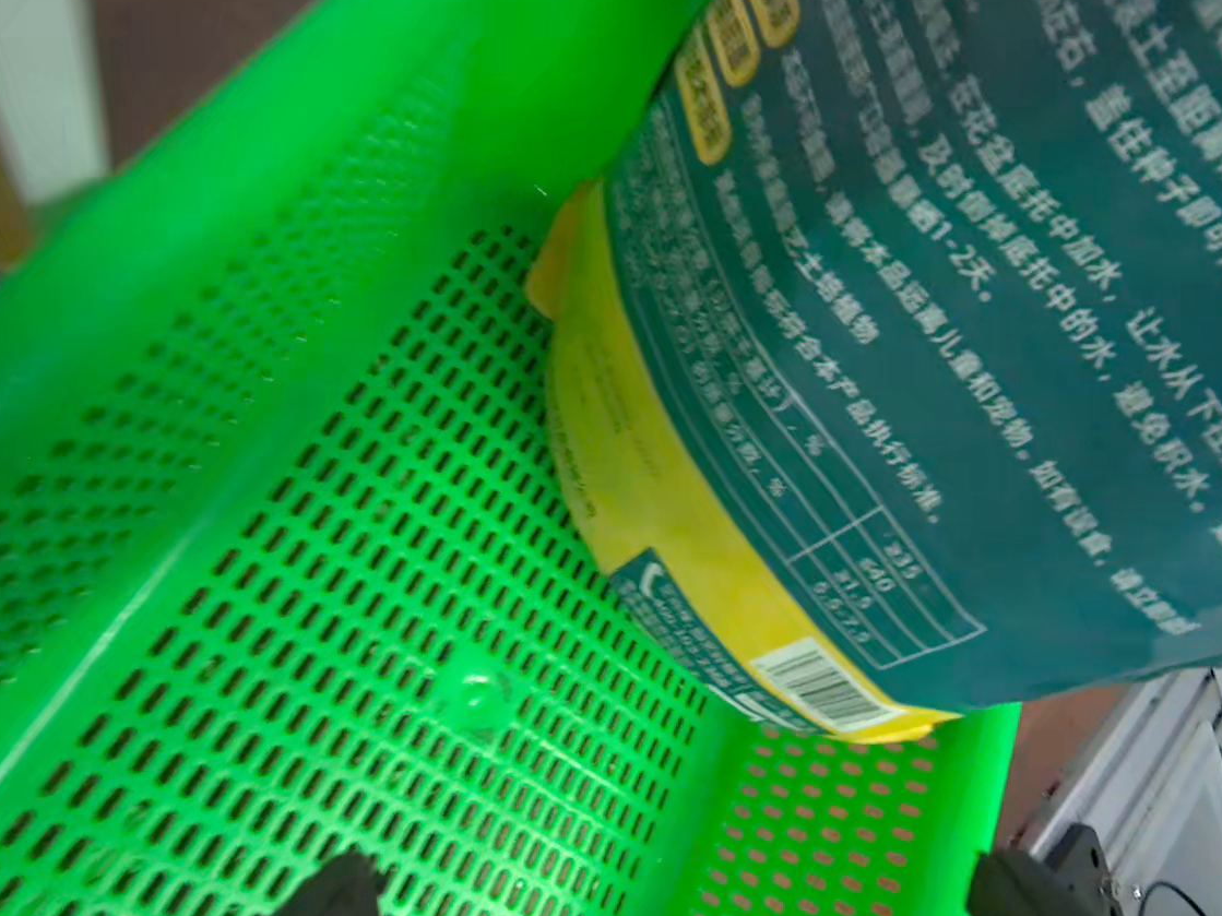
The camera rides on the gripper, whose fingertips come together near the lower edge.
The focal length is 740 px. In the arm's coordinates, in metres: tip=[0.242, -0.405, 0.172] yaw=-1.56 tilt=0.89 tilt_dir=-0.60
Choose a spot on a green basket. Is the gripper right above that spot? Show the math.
Green basket: at (165, 611)
Going straight down, the gripper lands at: (364, 758)
Error right in the picture ≈ -0.054 m
Error up in the picture ≈ 0.039 m
Picture right, in the arm's axes = (cos(yaw), sin(yaw)) = (cos(-1.56), sin(-1.56)) = (0.011, -1.000)
Picture up, in the arm's axes = (-sin(yaw), cos(yaw)) = (1.000, 0.011)
Move = error right × picture right + error up × picture up = -0.054 × (0.011, -1.000) + 0.039 × (1.000, 0.011) = (0.038, 0.054) m
Goal = tip + move = (0.242, -0.405) + (0.038, 0.054) = (0.280, -0.351) m
Length of the move = √(0.038² + 0.054²) = 0.066 m
Lined up (within 0.02 m)? 0.066 ≥ 0.02, so no
